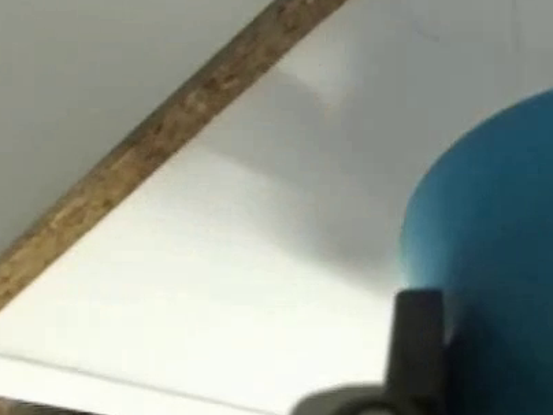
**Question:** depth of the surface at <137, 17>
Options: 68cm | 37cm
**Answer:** 37cm

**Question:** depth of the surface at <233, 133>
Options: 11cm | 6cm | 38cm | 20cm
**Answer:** 20cm

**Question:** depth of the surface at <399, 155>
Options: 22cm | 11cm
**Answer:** 22cm

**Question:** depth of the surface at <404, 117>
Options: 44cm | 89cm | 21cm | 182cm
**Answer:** 21cm

